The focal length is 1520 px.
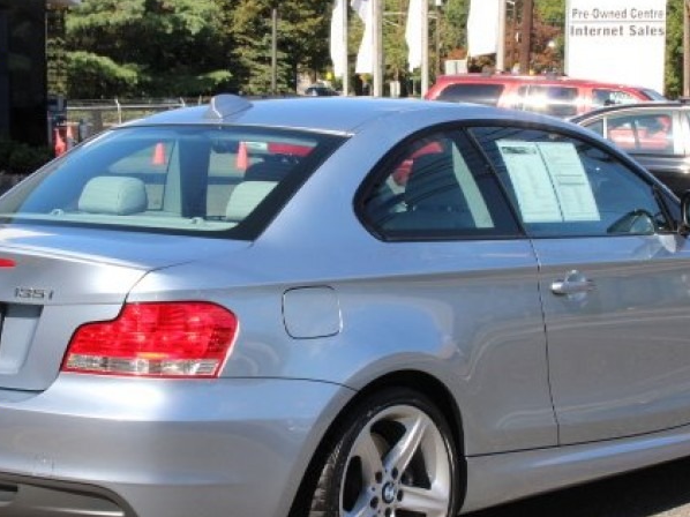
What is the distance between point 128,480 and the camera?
4.28 meters

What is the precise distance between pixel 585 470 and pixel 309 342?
153 centimetres

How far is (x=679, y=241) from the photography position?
6.19 meters

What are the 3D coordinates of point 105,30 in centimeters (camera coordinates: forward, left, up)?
(6971, 1100, 1047)

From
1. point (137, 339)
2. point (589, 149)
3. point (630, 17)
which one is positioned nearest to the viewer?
point (137, 339)

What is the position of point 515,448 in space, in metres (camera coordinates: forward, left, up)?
(5.31, -0.60, -0.66)

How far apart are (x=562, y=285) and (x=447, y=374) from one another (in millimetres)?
732

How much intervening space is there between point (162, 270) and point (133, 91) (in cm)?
6779

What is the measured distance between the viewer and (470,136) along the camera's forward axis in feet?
18.2

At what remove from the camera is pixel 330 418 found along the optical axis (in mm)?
4548

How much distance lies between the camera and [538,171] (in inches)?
226

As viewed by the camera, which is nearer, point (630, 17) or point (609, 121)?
point (609, 121)

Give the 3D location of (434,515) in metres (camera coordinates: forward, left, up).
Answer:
(5.04, -0.30, -0.85)

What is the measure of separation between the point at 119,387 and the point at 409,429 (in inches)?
41.3

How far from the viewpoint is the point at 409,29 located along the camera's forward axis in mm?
43924

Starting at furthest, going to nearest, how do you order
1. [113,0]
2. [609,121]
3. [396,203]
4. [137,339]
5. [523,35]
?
1. [113,0]
2. [523,35]
3. [609,121]
4. [396,203]
5. [137,339]

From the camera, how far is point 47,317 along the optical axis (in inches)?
175

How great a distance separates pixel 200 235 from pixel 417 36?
38.4 m

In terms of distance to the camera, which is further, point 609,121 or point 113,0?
point 113,0

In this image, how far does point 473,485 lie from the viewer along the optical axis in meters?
5.17

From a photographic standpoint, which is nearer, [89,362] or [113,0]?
[89,362]

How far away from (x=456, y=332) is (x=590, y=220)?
1086 millimetres

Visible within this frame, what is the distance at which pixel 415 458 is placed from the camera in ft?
16.5
